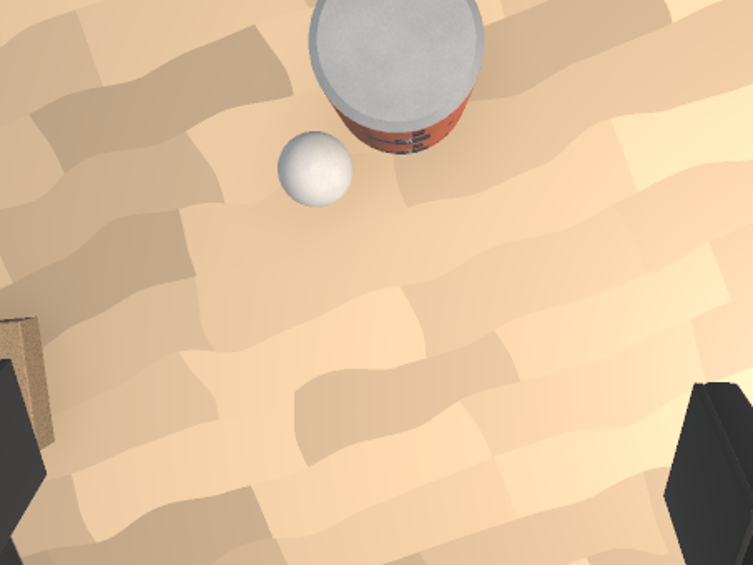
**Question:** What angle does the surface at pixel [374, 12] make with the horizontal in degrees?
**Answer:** About 0 deg.

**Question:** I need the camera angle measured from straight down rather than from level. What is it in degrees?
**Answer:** About 5 deg.

